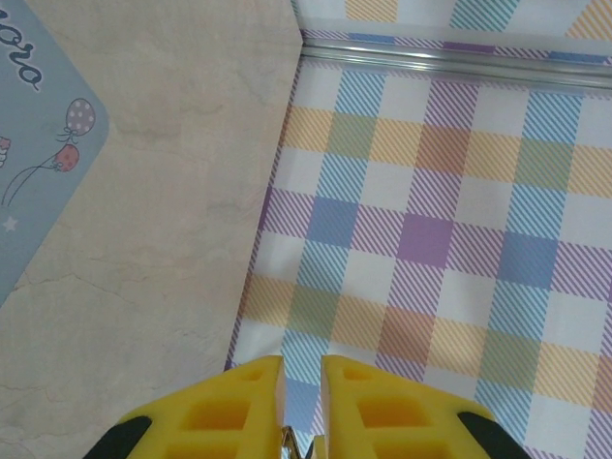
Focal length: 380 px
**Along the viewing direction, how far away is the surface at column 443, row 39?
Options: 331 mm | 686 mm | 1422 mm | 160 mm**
686 mm

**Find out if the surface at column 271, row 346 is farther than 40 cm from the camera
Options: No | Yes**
Yes

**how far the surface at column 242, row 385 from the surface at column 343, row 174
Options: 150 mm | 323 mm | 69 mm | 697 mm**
697 mm

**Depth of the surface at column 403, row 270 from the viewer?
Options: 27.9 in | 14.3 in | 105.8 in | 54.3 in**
27.9 in

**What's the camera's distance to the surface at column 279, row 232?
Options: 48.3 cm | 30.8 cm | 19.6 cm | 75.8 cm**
75.8 cm

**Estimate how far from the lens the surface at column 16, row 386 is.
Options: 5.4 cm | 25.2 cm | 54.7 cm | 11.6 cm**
25.2 cm

